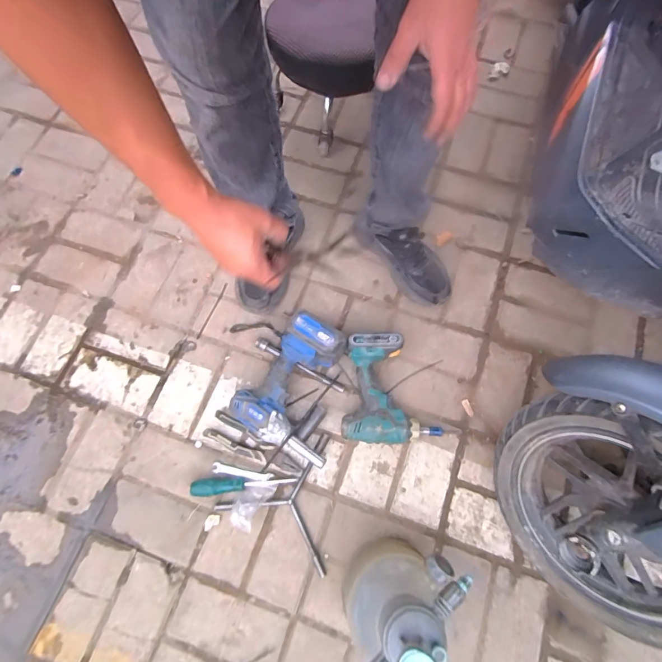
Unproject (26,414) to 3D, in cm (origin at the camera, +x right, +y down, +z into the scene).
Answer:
(-59.5, 16.2, 80.2)

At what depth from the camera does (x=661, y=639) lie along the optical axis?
53.7 cm

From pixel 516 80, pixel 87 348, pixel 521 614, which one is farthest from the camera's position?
pixel 516 80

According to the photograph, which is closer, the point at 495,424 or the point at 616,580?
the point at 616,580

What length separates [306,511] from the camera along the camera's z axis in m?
0.735

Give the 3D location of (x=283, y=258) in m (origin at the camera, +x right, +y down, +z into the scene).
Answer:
(-0.056, -0.085, 0.484)

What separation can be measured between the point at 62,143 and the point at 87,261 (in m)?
0.378

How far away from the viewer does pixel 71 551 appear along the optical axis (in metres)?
0.718

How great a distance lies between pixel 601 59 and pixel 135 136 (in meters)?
0.711

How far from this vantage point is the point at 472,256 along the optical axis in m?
0.918

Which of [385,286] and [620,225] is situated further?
[385,286]

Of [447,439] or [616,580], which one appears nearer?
[616,580]

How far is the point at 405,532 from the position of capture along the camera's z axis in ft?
2.382

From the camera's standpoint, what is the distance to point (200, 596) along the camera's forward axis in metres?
0.696

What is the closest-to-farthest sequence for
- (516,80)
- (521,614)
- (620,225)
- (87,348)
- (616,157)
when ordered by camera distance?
(620,225) → (616,157) → (521,614) → (87,348) → (516,80)

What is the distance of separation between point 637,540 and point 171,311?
33.66 inches

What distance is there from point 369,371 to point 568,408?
33.7 centimetres

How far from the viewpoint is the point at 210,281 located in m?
0.899

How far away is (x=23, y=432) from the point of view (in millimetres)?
790

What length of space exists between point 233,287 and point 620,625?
2.820ft

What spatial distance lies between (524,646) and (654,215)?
0.698 metres

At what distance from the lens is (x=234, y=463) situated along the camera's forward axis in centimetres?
76.8

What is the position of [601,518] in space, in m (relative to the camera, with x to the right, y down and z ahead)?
(0.348, 0.241, 0.529)
